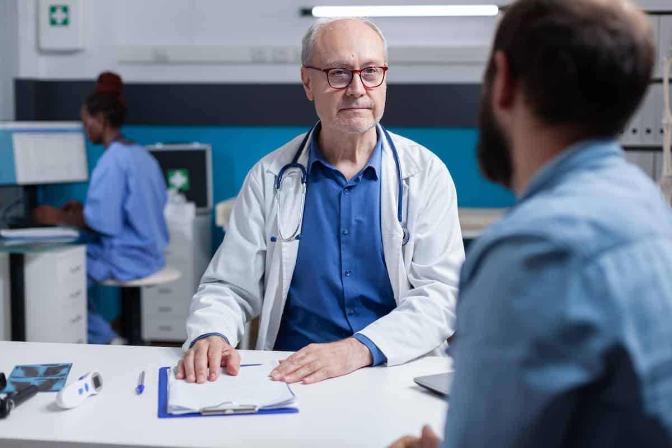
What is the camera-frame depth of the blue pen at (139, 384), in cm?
126.2
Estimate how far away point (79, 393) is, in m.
1.196
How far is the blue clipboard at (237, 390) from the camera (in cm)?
117.6
